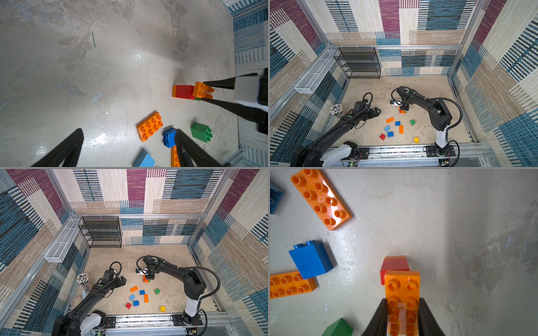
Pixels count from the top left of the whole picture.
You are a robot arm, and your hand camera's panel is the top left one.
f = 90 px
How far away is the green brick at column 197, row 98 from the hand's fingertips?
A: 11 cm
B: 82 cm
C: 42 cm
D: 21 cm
D
